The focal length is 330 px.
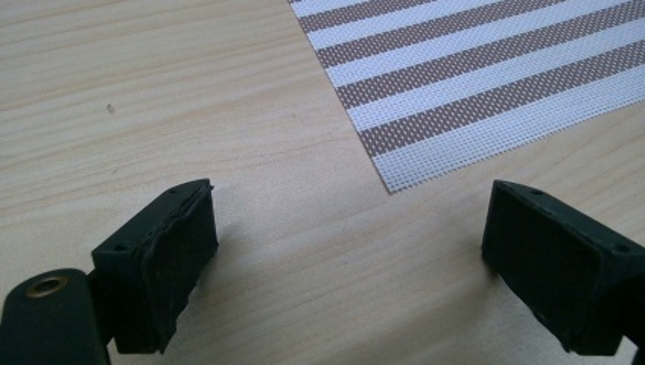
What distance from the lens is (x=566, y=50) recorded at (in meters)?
0.14

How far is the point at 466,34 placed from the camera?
146 mm

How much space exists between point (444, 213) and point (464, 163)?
0.02 meters

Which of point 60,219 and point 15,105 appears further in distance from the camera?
point 15,105

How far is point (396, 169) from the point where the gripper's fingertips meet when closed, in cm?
2.0

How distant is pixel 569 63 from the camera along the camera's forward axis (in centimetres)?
13.8

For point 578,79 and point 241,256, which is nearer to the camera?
point 241,256

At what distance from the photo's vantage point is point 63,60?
13.9 cm

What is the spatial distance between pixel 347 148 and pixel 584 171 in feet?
0.27

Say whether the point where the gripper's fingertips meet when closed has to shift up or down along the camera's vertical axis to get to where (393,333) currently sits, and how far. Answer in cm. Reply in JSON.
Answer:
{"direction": "down", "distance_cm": 3.4}

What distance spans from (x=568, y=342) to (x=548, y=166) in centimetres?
7.3

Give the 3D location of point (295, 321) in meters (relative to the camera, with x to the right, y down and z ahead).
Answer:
(-0.008, 0.039, 0.093)

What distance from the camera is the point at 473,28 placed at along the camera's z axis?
5.82 inches

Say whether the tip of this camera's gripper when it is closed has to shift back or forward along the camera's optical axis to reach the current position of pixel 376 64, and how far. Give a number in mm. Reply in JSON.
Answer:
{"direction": "forward", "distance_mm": 24}

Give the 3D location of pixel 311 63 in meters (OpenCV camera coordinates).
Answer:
(-0.005, -0.050, 0.138)

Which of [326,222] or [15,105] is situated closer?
[326,222]

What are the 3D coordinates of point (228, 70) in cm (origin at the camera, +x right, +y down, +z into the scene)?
(-3.9, -4.6, 13.6)

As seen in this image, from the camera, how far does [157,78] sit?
0.13m

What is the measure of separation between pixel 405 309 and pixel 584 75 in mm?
123

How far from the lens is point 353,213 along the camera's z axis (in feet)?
0.35

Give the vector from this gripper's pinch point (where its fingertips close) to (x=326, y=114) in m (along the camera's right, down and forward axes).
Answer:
(-0.008, -0.033, 0.012)

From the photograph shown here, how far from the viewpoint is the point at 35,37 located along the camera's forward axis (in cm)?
14.5

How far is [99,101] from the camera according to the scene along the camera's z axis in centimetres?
12.9

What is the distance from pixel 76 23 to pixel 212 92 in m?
0.08

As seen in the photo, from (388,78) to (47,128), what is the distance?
13.2 centimetres
